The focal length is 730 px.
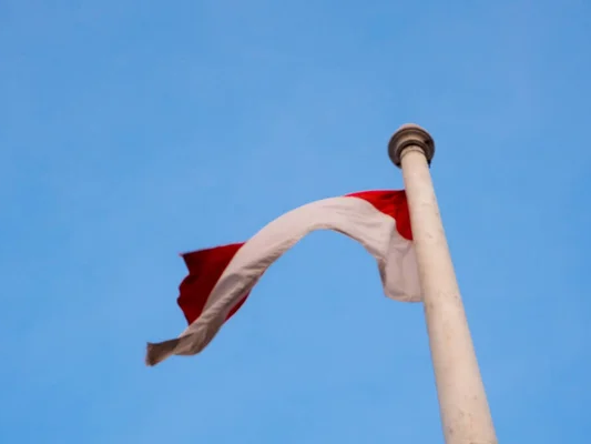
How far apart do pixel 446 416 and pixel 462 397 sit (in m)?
0.31

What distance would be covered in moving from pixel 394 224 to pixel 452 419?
5.08 metres

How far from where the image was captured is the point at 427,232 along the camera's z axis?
11472 millimetres

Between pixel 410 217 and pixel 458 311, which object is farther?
pixel 410 217

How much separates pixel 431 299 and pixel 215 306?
13.3 ft

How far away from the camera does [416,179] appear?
12.9 meters

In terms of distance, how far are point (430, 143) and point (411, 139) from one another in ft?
1.89

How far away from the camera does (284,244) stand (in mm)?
12429

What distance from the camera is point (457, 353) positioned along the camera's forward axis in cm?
953

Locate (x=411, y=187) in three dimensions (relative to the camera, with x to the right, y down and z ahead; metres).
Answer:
(2.02, -0.61, 12.77)

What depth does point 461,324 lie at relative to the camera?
9.99m

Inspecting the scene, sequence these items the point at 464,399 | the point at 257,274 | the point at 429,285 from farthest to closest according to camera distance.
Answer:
the point at 257,274
the point at 429,285
the point at 464,399

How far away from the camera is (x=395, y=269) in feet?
41.1

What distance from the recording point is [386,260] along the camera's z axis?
41.1ft

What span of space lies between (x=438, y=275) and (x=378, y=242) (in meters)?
2.18

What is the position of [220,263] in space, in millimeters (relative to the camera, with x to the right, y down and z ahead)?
(-1370, 756, 13337)

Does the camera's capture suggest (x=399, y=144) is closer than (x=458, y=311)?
No

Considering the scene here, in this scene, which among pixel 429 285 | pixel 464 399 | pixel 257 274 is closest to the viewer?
pixel 464 399

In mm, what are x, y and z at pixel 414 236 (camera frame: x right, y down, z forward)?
(1865, 235, 11557)

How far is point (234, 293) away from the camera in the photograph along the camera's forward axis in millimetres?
12612

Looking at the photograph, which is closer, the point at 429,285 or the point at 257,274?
the point at 429,285

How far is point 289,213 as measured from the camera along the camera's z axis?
520 inches

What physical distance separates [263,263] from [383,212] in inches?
99.8
